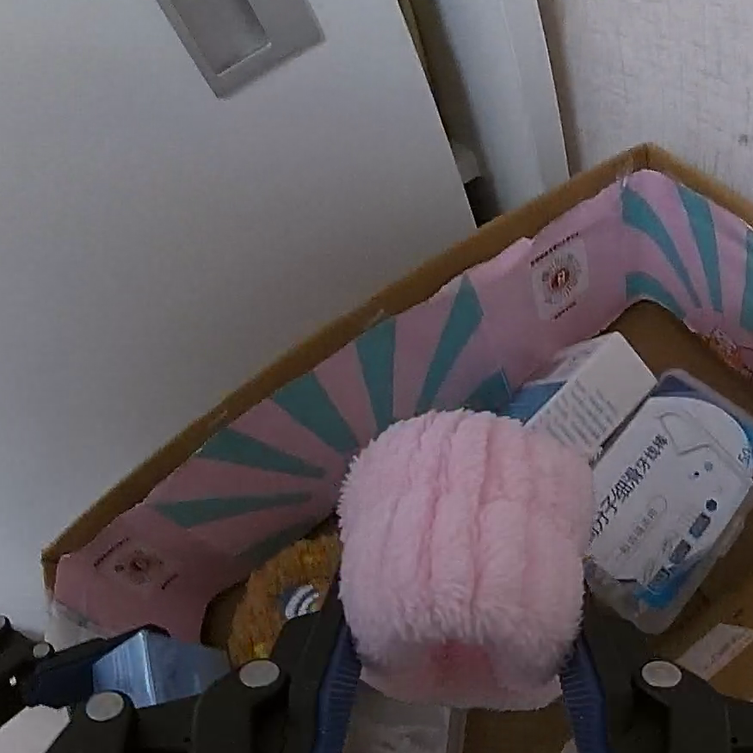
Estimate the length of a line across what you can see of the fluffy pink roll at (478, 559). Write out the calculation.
True size ≈ 4.5 cm
Opposite edges: (344, 546), (582, 570)
Size in pixels = √((582 - 344)² + (570 - 546)²) = 239 px
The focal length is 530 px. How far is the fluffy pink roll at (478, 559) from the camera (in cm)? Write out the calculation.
Distance = focal length × true size / size in pixels = 530 × 4.5 / 239 = 10.0 cm
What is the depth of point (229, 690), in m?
0.070
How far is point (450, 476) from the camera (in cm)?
10.1
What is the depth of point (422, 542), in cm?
9.3
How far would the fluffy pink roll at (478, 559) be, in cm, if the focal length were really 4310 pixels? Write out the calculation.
Distance = focal length × true size / size in pixels = 4310 × 4.5 / 239 = 81.2 cm
